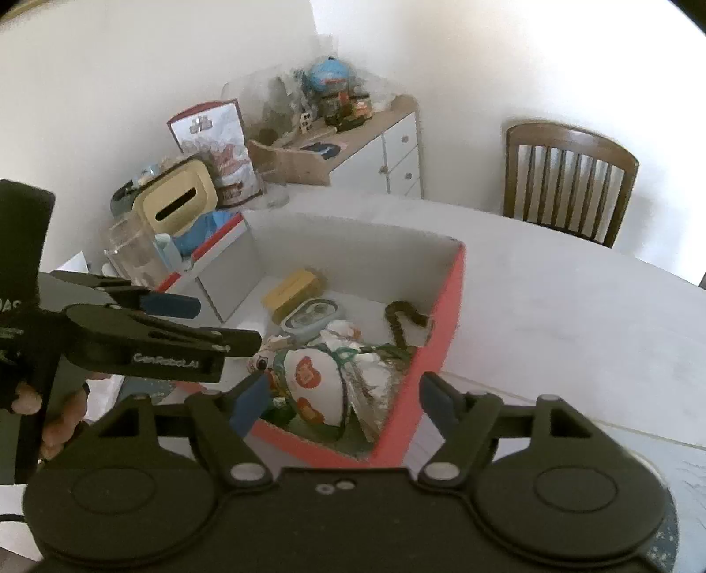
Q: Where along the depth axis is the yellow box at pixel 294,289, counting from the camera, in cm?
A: 38.2 centimetres.
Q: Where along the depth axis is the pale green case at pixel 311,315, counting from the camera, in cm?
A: 35.7 centimetres.
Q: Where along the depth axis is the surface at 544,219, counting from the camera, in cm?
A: 95.3 centimetres.
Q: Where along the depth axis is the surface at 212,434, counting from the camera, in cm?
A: 6.7 centimetres.
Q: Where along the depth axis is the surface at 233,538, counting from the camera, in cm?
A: 3.9 centimetres.
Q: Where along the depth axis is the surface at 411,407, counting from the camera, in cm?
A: 21.6 centimetres.
